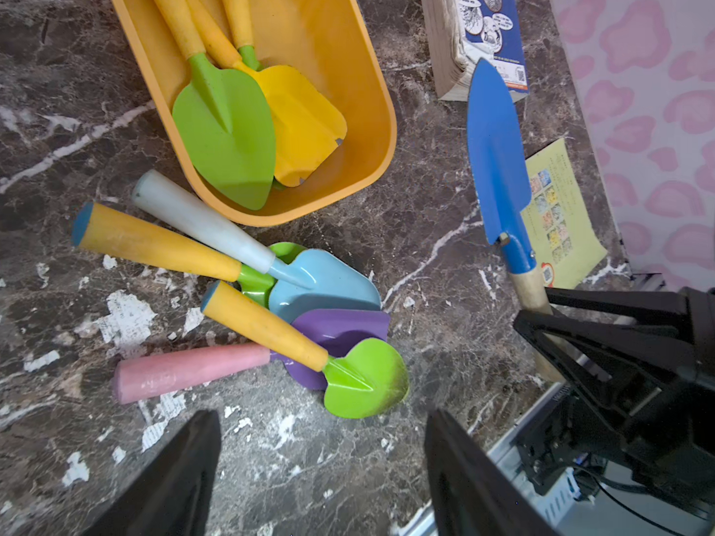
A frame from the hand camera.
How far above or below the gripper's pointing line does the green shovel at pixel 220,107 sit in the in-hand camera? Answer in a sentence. In gripper coordinates, the vertical delta from the gripper's pointing axis to the green shovel at pixel 220,107 is 6.0 cm up.
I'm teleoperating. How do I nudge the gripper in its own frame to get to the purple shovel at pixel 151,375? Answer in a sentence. Move the gripper 10.9 cm to the left, 8.0 cm down and 9.0 cm forward.
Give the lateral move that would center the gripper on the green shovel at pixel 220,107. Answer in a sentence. The side-to-side move that centers the gripper on the green shovel at pixel 220,107 is 7.8 cm to the left.
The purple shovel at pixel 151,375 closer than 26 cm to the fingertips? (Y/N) Y
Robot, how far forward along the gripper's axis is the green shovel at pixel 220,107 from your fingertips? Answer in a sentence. The forward offset of the green shovel at pixel 220,107 from the gripper's fingertips along the gripper's pointing direction is 20.6 cm.
